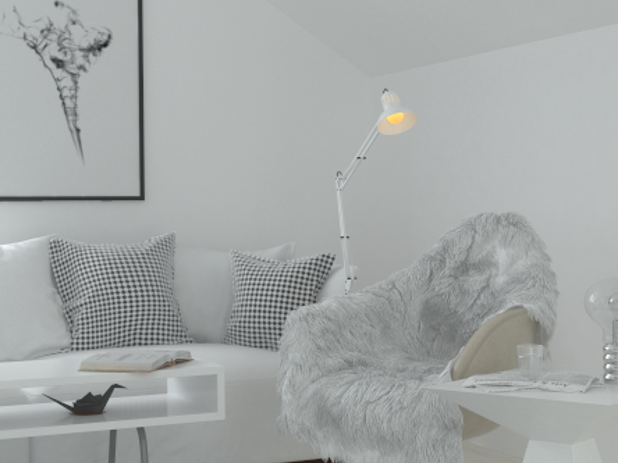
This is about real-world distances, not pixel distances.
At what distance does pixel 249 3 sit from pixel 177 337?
168 centimetres

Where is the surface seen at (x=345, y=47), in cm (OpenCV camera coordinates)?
(17, -86, 573)

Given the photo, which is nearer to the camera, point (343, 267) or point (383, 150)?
point (343, 267)

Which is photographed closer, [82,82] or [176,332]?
[176,332]

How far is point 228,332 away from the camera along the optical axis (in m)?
4.86

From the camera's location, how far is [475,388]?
123 inches

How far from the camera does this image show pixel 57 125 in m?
5.25

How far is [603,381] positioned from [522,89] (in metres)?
1.86

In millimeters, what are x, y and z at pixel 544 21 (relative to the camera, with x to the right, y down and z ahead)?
(874, -779, 4559)

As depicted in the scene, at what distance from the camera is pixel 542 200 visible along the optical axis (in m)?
4.72

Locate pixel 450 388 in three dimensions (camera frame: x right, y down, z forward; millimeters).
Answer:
(357, 397, 3127)

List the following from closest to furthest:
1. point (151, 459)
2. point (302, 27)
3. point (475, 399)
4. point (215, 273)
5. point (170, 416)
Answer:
point (475, 399) < point (170, 416) < point (151, 459) < point (215, 273) < point (302, 27)

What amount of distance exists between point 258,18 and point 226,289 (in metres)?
1.39

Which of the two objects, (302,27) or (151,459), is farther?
(302,27)

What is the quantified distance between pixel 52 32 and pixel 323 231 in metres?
1.55

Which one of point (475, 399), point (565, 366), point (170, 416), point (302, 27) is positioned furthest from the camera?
point (302, 27)

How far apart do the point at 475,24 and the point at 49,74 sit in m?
1.81

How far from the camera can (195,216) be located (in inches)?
218

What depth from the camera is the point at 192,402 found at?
388 centimetres

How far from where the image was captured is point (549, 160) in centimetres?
468

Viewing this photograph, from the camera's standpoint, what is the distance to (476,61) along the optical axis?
5108 mm

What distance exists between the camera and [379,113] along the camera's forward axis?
5.86m

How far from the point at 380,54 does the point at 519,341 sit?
2.30 meters
